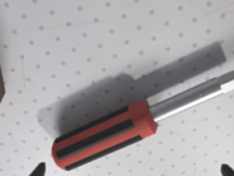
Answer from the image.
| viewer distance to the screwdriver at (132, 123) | 167 mm |
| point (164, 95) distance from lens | 183 mm |
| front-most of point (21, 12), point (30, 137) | point (21, 12) |
